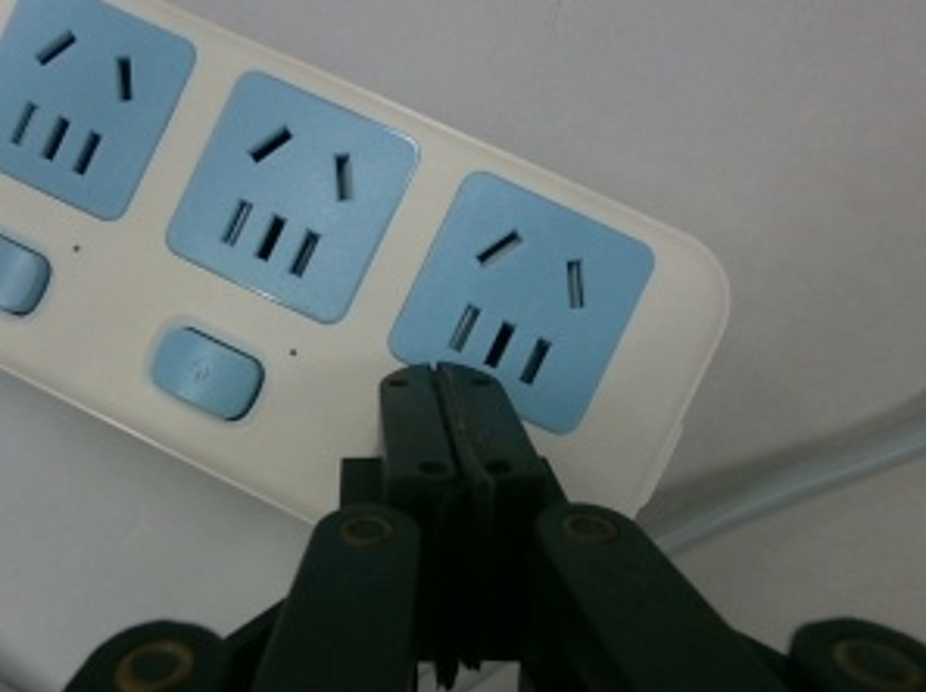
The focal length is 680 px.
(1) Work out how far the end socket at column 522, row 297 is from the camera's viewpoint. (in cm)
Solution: Roughly 11.0 centimeters.
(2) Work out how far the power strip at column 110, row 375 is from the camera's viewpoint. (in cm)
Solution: Roughly 11.5 centimeters.
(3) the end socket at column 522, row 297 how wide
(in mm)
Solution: Somewhere near 33 millimeters.
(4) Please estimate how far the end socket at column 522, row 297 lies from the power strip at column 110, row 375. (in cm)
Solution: The distance is about 7.0 centimeters.
